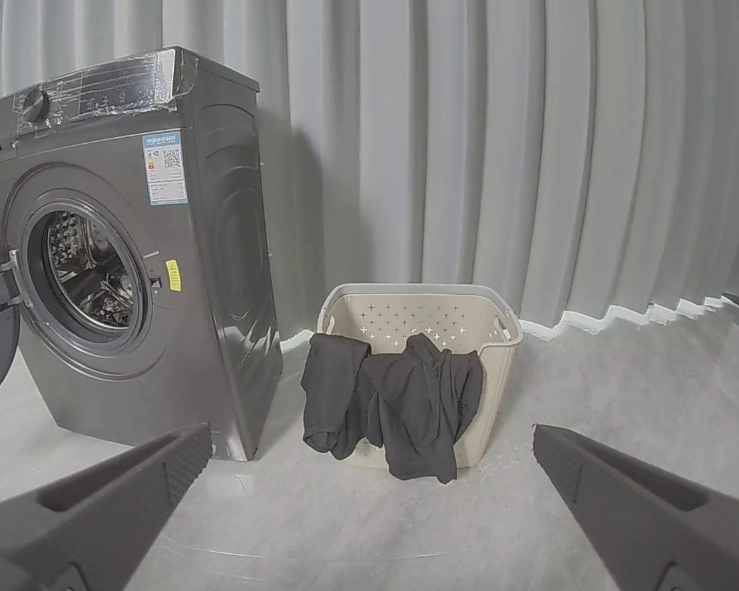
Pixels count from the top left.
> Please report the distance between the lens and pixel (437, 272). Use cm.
115.4 cm
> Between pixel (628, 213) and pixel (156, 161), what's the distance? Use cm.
142.1 cm
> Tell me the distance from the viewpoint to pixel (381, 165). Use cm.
101.4 cm
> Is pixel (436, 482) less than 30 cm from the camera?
No
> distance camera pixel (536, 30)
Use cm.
80.0 cm
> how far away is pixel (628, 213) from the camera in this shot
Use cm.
106.0 cm
